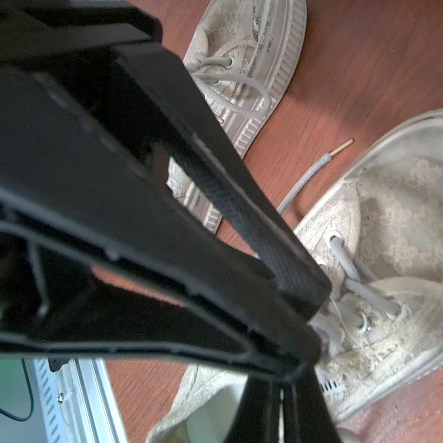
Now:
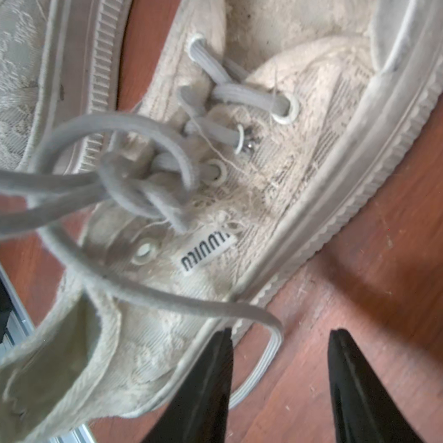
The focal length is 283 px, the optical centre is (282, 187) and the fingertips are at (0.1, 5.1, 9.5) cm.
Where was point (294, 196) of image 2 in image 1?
[393, 371]
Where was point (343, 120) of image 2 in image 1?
[437, 333]
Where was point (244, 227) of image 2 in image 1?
[352, 381]
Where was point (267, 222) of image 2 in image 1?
[369, 383]
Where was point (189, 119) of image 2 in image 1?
[330, 301]
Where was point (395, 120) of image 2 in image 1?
out of view
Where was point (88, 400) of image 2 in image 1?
out of view
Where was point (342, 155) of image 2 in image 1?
[432, 356]
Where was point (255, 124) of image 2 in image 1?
[373, 314]
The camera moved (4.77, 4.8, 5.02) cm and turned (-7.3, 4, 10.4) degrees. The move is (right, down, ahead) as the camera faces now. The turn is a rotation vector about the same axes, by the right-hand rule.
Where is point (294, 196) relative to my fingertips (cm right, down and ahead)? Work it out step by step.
In image 1: (393, 371)
Lens distortion: small, but non-square pixels can throw off triangulation
Estimated depth ~ 8.7 cm
Right of the camera = (x - centre x) * depth / focal length = (294 - 282) * 8.7 / 283 = 0.4 cm
Down from the camera = (y - centre y) * depth / focal length = (196 - 187) * 8.7 / 283 = 0.3 cm
From the fingertips = (right, down, depth) - fingertips = (0.4, 0.3, 8.7) - (0.1, 5.1, 9.5) = (0.3, -4.8, -0.8) cm
Between the fingers? no
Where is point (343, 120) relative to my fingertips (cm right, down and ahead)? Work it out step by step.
In image 1: (437, 333)
Lens distortion: small, but non-square pixels can throw off triangulation
Estimated depth ~ 8.1 cm
Right of the camera = (x - centre x) * depth / focal length = (343 - 282) * 8.1 / 283 = 1.7 cm
Down from the camera = (y - centre y) * depth / focal length = (120 - 187) * 8.1 / 283 = -1.9 cm
From the fingertips = (right, down, depth) - fingertips = (1.7, -1.9, 8.1) - (0.1, 5.1, 9.5) = (1.6, -7.0, -1.4) cm
Between the fingers? no
